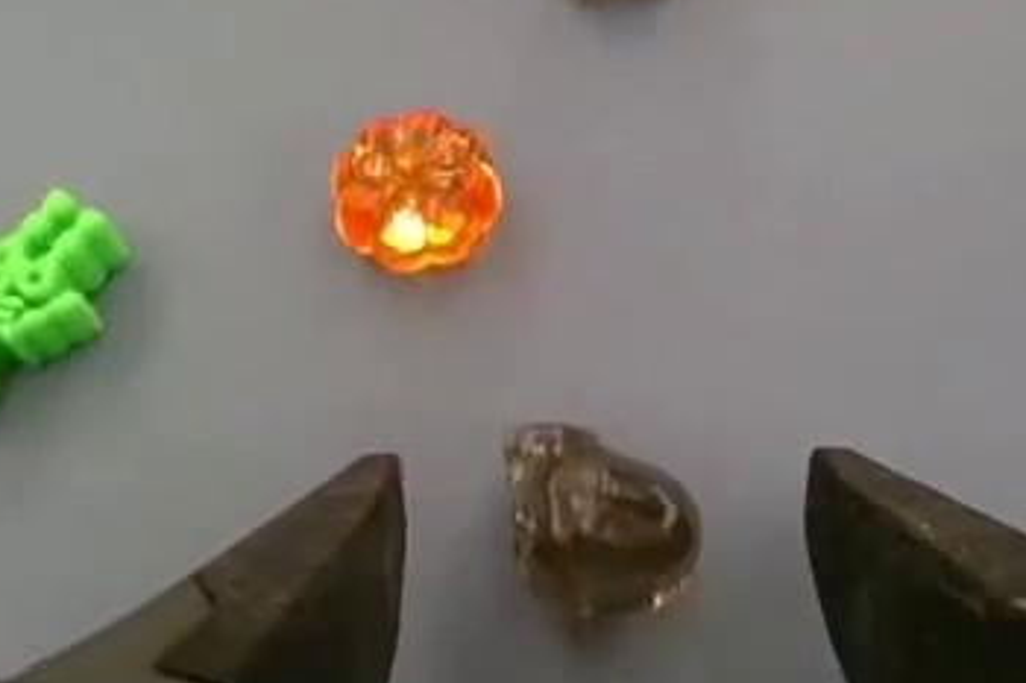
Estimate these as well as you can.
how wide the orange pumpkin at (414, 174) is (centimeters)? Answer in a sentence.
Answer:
The physical width of the orange pumpkin at (414, 174) comes out to 2.3 centimetres.
